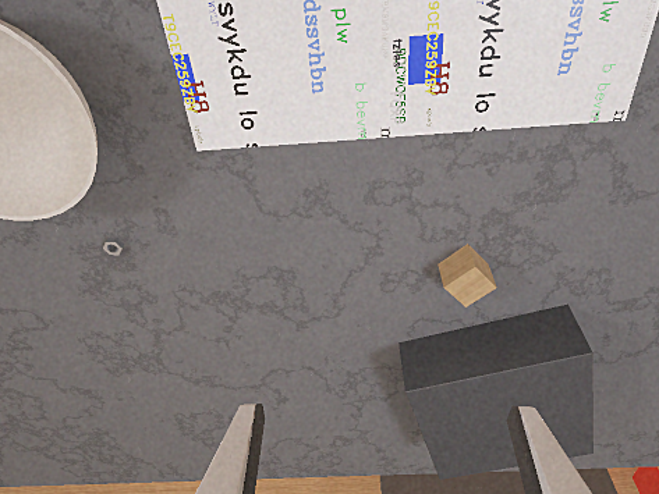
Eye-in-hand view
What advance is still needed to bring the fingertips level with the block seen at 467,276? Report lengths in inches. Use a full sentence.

The axial distance from the jaws to the block seen at 467,276 is 9.1 in.

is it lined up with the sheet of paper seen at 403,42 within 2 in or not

Yes

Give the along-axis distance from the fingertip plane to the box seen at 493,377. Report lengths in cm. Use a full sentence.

In the pointing direction, the distance still to close between the jaws and the box seen at 493,377 is 19.9 cm.

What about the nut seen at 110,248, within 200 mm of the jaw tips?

No

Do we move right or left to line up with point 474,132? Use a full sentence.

Relative to my fingers, point 474,132 is on my right.

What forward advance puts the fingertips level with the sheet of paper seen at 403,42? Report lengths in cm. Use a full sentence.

The remaining forward travel before the fingers are even with the sheet of paper seen at 403,42 is 26.4 cm.

